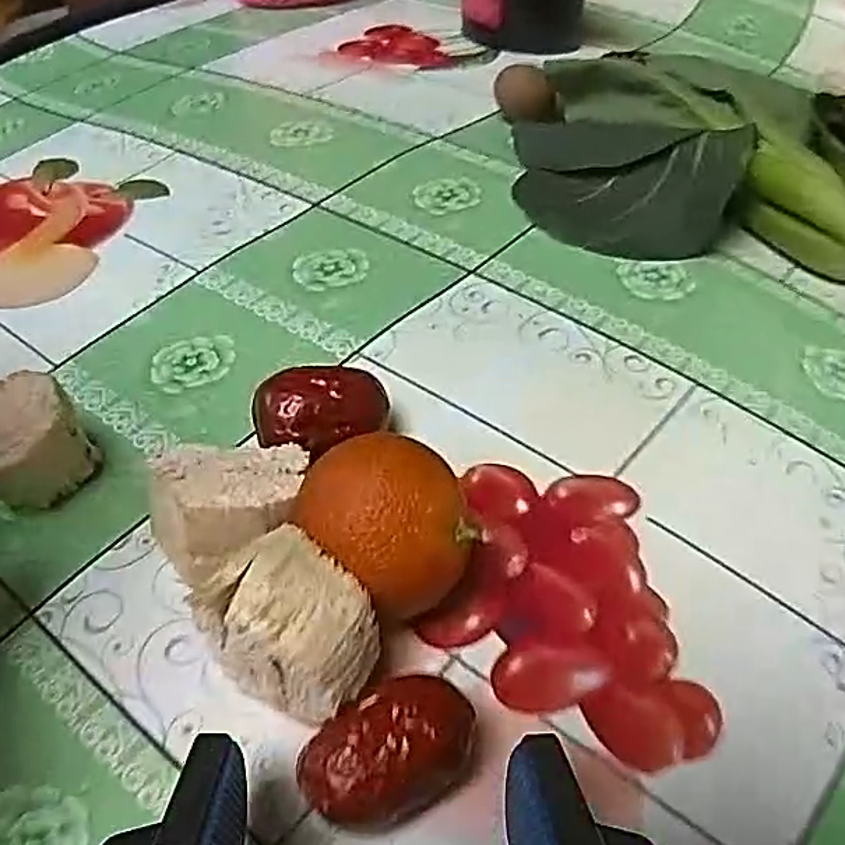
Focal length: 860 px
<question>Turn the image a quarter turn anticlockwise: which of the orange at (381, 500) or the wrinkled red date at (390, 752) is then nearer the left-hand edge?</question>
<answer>the orange</answer>
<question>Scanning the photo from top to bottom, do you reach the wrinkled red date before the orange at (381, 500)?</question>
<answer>no</answer>
